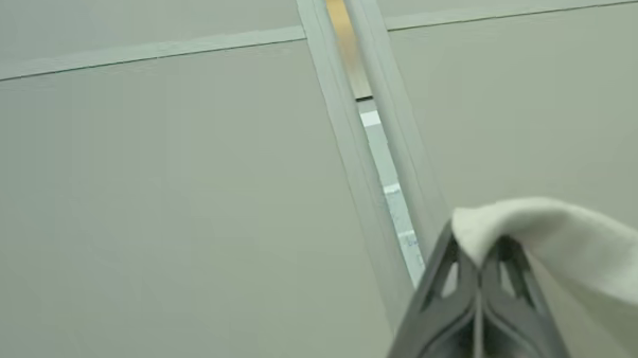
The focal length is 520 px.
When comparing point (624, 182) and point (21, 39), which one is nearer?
point (624, 182)

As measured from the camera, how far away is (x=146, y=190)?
53.1cm

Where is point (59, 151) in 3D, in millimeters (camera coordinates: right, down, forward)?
(-230, -24, 547)

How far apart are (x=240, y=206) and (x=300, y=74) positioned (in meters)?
0.157

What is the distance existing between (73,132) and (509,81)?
44.3cm

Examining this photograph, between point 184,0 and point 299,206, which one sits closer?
point 299,206

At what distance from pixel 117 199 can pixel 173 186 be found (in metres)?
0.048

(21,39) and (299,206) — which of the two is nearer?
(299,206)

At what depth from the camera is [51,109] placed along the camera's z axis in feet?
1.854

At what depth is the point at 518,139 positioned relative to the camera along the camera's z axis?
0.542 meters

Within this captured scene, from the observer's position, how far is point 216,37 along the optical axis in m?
0.594

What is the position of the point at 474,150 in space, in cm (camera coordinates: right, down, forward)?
(16.4, -3.1, 53.8)

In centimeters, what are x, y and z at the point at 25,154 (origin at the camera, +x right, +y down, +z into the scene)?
(-25.7, -2.1, 54.6)

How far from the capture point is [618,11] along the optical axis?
1.968 feet

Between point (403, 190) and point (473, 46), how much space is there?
20.0 cm

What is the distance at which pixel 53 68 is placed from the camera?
583 mm

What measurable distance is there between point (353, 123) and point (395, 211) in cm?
10.6

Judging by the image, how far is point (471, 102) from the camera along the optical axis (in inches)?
22.04

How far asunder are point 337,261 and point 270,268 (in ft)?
0.197

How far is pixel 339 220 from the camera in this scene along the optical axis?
0.516 metres

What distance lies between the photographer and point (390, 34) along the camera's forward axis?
593 millimetres
